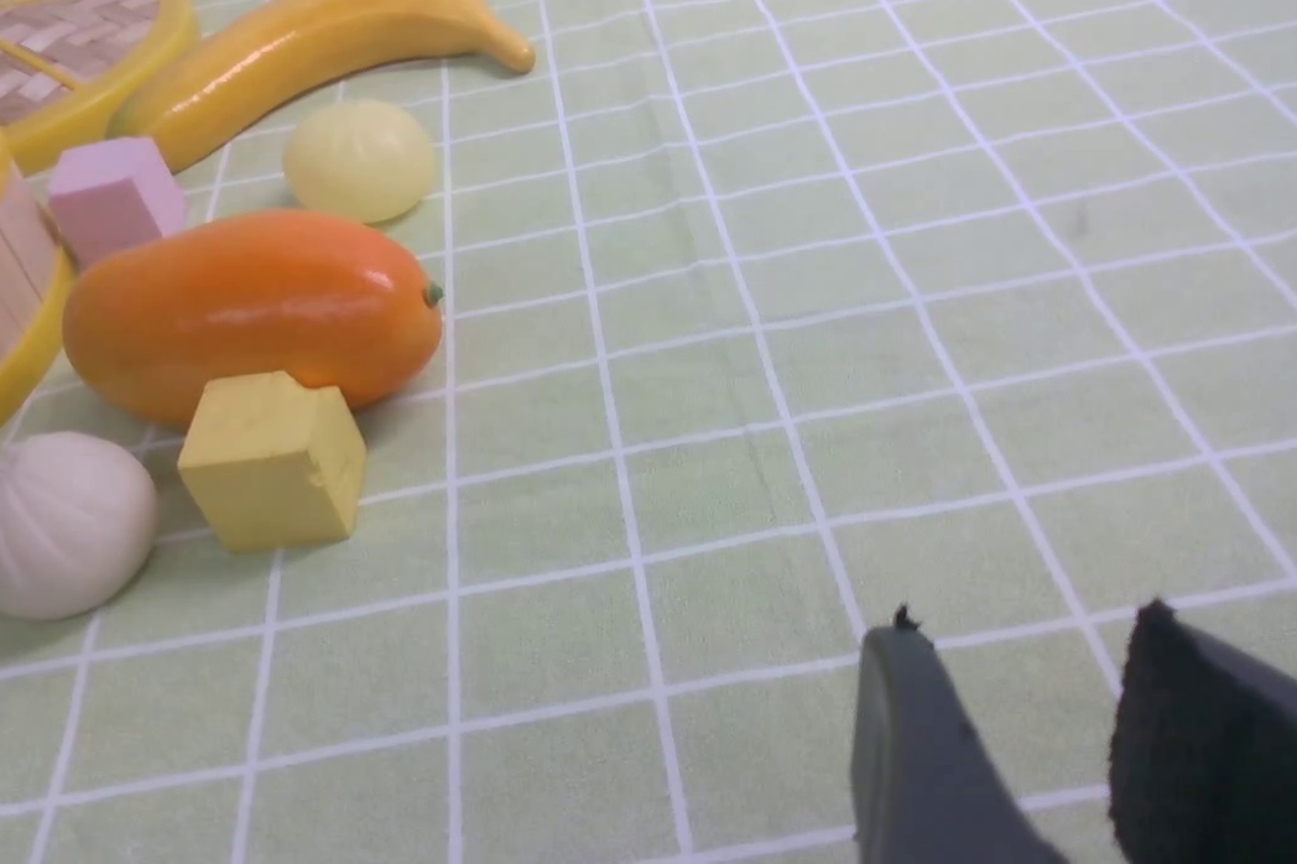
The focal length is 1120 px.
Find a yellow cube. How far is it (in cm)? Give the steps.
Pixel: (275, 444)
Endpoints: (178, 472), (364, 449)
Size in pixels = sqrt((364 - 178)**2 + (472 - 449)**2) = 187 px
Physical size ~ 5.2 cm
Distance = focal length * physical size / size in pixels = 1120 * 5.2 / 187 = 31.1 cm
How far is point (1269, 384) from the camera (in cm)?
30.2
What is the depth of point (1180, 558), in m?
0.270
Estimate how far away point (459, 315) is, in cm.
38.5
